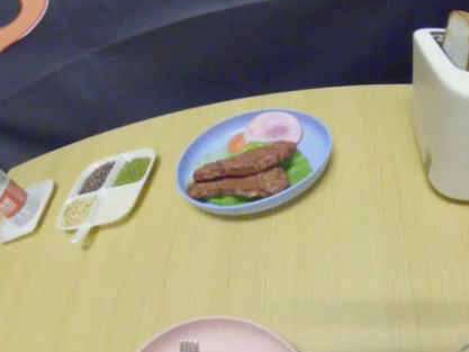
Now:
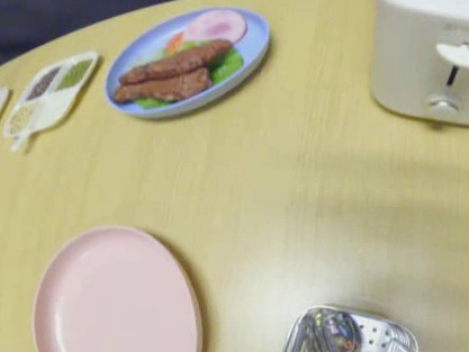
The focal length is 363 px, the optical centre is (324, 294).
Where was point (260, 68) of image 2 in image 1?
[328, 166]
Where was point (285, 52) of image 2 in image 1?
[343, 152]
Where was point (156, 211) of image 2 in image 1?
[252, 306]
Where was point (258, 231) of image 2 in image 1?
[362, 317]
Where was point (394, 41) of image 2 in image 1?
[457, 130]
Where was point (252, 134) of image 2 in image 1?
[336, 231]
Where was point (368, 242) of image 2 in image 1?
[464, 316]
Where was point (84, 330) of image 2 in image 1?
out of view
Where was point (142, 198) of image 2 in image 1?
[233, 294]
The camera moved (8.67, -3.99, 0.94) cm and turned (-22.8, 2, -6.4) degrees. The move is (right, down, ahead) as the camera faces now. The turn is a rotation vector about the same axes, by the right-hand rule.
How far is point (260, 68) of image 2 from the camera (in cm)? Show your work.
In image 1: (328, 166)
Lens distortion: too large to triangulate
Depth ≈ 31.4 cm
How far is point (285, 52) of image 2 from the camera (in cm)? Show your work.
In image 1: (343, 152)
Lens distortion: too large to triangulate
Depth ≈ 31.3 cm
